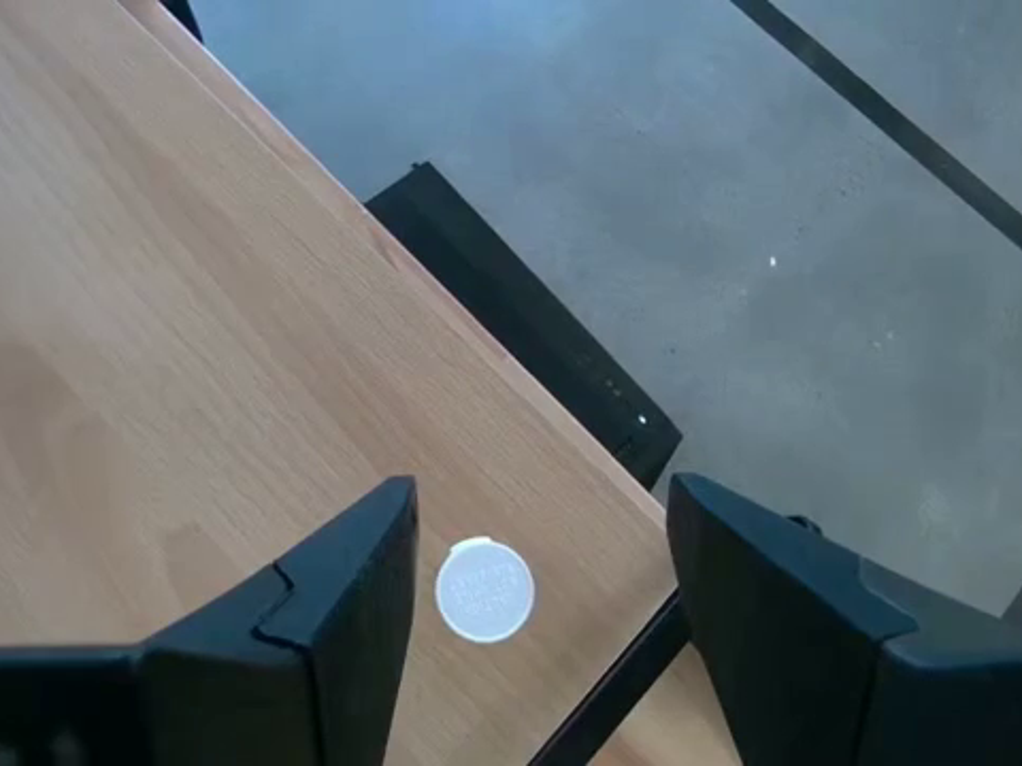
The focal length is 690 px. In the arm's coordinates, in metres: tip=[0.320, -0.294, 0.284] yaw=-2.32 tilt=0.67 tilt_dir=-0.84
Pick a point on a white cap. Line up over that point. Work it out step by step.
White cap: at (486, 588)
Where the gripper would land: (490, 560)
Offset right in the image ≈ -0.002 m
Offset up in the image ≈ -0.010 m
Image right, in the arm's axes = (cos(yaw), sin(yaw)) = (cos(-2.32), sin(-2.32)) = (-0.681, -0.732)
Image up, in the arm's axes = (-sin(yaw), cos(yaw)) = (0.732, -0.681)
Move = offset right × image right + offset up × image up = -0.002 × (-0.681, -0.732) + (-0.010) × (0.732, -0.681) = (-0.006, 0.008) m
Goal = tip + move = (0.320, -0.294) + (-0.006, 0.008) = (0.314, -0.286) m
Distance to move = √((-0.006)² + 0.008²) = 0.010 m
Lined up to begin with (within 0.02 m)? 0.010 < 0.02, so yes
